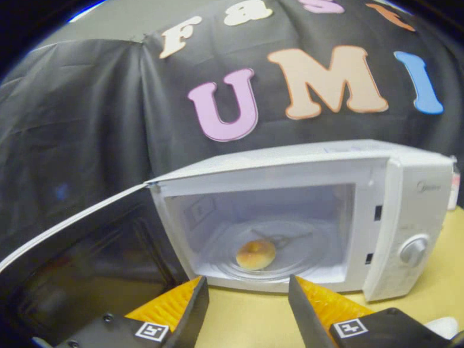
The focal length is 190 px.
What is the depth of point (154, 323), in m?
0.07
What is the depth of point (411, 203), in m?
0.15
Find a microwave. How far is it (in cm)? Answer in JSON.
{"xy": [306, 178], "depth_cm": 21.4}
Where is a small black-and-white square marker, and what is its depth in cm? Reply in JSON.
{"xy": [152, 331], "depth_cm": 5.9}
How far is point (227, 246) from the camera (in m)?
0.40
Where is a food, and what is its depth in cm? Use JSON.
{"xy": [255, 254], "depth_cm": 33.6}
